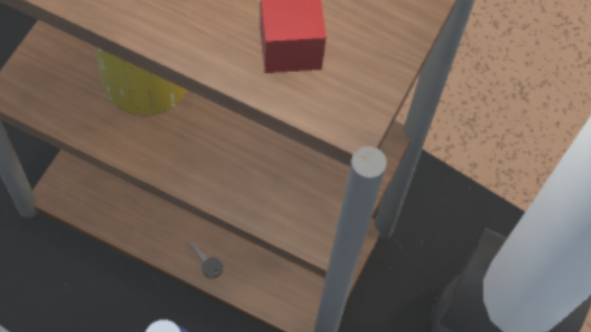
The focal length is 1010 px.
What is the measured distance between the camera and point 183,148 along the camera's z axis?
2.775 feet

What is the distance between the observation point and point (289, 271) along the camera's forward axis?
101.9 centimetres

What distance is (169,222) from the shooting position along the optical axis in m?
1.037

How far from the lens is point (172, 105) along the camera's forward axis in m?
0.853

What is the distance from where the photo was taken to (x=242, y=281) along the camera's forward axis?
101.3 centimetres

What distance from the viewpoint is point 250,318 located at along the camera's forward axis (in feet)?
3.321

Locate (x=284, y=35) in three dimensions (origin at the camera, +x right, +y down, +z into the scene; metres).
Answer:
(-0.007, -0.078, 0.613)

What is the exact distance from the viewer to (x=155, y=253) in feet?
3.351

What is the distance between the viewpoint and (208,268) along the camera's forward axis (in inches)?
39.87

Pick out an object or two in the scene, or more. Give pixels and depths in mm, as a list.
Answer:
- block [292, 30]: 615 mm
